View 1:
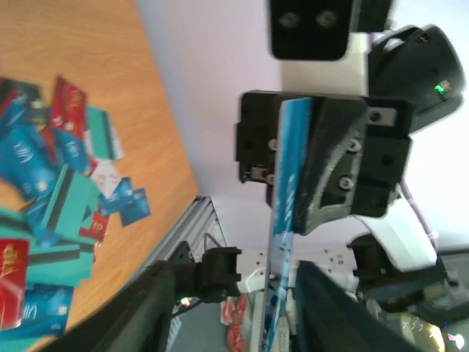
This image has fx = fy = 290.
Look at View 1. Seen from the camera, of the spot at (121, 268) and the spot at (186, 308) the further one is the spot at (186, 308).
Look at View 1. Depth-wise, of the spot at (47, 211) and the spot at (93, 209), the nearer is the spot at (47, 211).
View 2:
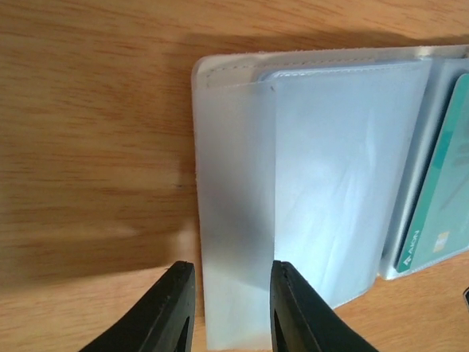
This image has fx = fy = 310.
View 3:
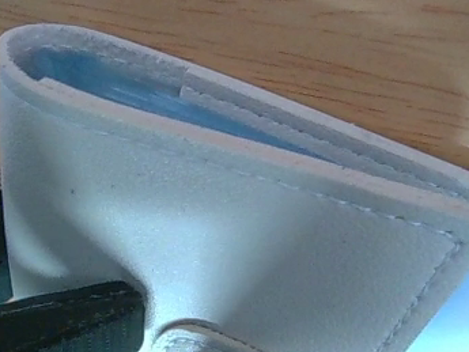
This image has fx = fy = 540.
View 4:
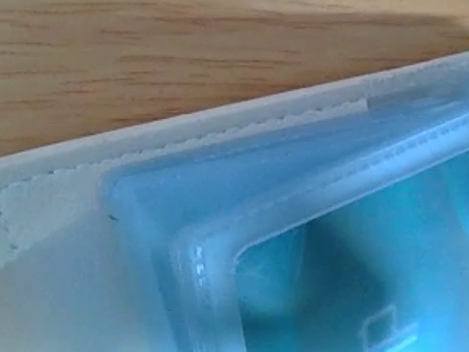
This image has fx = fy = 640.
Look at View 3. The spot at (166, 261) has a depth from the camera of 3.3 inches.
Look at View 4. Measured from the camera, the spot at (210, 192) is 3.7 inches away.
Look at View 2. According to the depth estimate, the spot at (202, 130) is 3.2 inches from the camera.
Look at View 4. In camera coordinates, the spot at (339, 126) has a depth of 3.9 inches.
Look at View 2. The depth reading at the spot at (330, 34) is 3.6 inches.
